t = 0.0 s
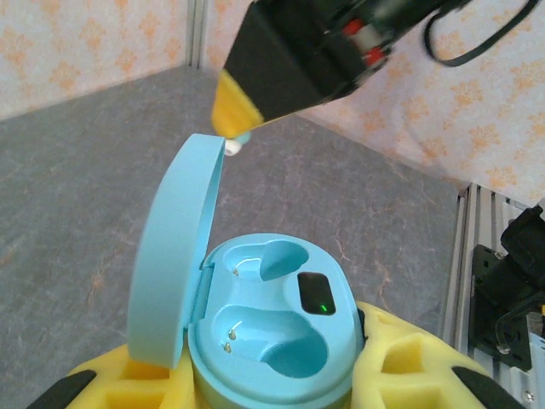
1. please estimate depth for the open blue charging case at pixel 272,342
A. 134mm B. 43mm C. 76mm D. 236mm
C
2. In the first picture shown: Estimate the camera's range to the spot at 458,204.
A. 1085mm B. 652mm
B
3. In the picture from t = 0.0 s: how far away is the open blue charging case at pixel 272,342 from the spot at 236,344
8mm
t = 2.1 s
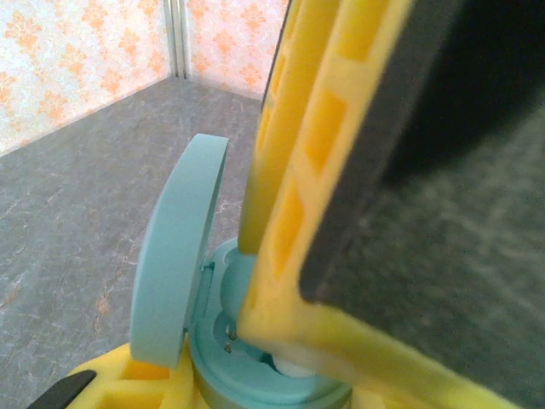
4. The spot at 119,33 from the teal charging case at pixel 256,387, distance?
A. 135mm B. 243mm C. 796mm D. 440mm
C
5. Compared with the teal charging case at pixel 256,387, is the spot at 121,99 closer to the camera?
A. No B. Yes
A
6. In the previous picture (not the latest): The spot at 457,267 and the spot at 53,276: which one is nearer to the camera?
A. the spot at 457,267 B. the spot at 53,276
B
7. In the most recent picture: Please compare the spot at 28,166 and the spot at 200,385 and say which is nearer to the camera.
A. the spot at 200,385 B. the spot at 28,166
A
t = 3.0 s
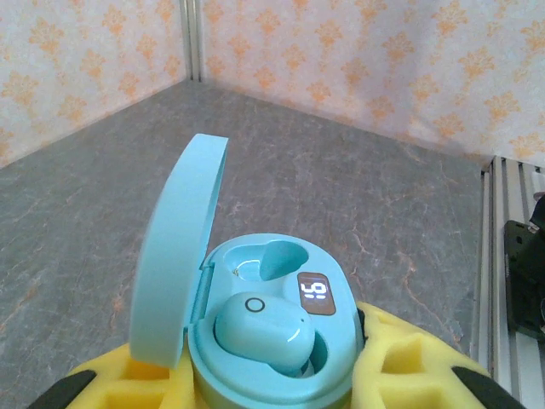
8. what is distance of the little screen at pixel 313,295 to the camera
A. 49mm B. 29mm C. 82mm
C
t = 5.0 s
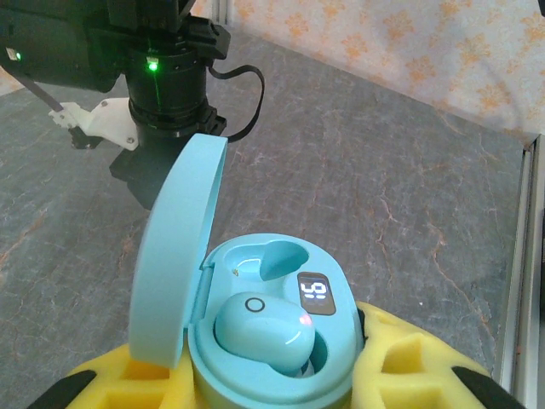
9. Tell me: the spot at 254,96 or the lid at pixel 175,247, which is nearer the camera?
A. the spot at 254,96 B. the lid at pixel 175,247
B
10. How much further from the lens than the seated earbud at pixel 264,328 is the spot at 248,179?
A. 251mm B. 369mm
B
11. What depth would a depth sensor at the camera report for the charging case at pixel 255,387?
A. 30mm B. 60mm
B
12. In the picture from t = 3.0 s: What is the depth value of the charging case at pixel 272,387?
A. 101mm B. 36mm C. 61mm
C
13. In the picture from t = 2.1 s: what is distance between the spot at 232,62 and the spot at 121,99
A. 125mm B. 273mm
B
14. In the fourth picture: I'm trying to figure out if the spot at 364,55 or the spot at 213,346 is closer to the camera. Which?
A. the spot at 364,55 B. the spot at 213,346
B
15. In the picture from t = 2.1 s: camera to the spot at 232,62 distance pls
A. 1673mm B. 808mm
B
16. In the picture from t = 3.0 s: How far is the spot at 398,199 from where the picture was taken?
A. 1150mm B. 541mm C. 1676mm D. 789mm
B
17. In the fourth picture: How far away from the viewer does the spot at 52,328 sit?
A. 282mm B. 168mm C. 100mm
A
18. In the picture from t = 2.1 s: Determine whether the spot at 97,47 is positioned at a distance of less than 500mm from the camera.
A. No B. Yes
A
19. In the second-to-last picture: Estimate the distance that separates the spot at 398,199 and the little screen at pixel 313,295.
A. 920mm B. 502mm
B
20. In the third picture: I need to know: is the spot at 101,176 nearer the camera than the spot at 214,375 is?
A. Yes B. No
B
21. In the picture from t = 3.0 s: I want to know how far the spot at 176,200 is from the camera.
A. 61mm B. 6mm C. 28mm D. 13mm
A
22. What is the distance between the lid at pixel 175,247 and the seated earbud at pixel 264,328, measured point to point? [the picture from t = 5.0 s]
24mm
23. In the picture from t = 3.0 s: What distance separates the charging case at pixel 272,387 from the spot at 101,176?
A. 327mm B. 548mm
B
